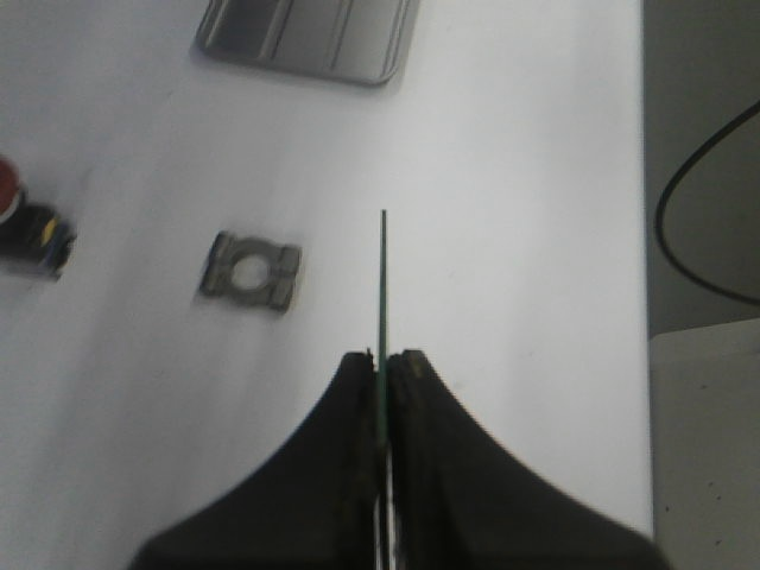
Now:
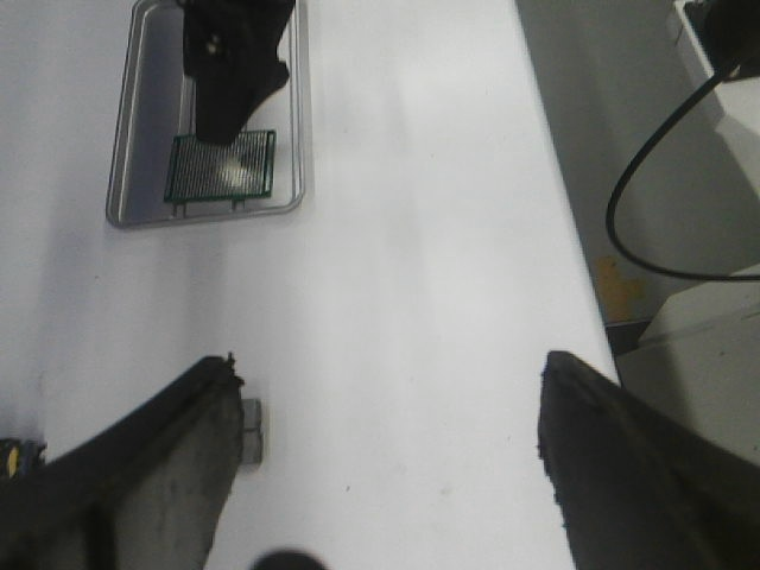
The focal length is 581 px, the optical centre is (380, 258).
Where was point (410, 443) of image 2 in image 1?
[440, 330]
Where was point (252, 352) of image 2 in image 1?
[305, 205]
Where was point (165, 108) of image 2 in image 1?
out of view
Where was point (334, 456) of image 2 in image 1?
[362, 321]
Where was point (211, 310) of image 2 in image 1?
[275, 156]
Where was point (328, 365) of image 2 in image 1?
[377, 238]
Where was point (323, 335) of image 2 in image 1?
[380, 210]
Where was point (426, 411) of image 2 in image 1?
[464, 306]
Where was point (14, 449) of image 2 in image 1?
[53, 220]
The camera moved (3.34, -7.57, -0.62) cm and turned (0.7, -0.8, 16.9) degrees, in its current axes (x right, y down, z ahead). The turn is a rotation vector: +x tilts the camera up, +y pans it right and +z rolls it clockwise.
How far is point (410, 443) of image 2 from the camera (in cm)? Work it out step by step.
Same point in image 1: (440, 330)
Lens distortion: small
With the camera's turn undone = (440, 330) rotated by (-0.7, 0.8, -16.9) degrees = (468, 315)
Parallax in y = 315 - 443 = -128 px
Pixels from centre = 315 - 258 = 57 px
Depth = (focal length * move down - pixels from centre * move ahead) / parallax = (581 * (-7.57) - 57 * (-0.62)) / (-128) = (-4398.17 - (-35.34)) / (-128) = -4362.83 / (-128) = 34.1 cm
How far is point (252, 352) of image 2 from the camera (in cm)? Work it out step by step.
Same point in image 1: (305, 205)
Lens distortion: small
With the camera's turn undone = (305, 205) rotated by (-0.7, 0.8, -16.9) degrees = (302, 235)
Parallax in y = 235 - 352 = -117 px
Pixels from centre = 235 - 258 = -23 px
Depth = (focal length * move down - pixels from centre * move ahead) / parallax = (581 * (-7.57) - (-23) * (-0.62)) / (-117) = (-4398.17 - 14.26) / (-117) = -4412.43 / (-117) = 37.7 cm
